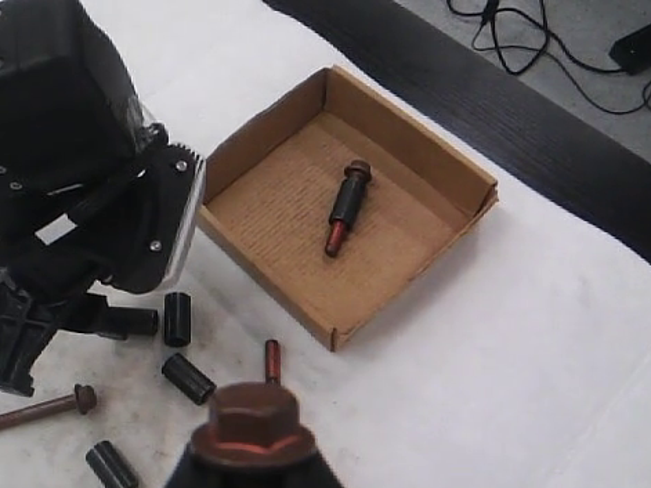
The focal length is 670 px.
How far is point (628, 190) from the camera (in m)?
0.486
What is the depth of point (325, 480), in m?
0.099
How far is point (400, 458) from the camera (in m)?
0.419
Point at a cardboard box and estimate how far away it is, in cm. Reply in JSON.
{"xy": [279, 208], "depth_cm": 49.7}
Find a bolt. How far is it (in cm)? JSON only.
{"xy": [252, 430], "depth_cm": 10.3}
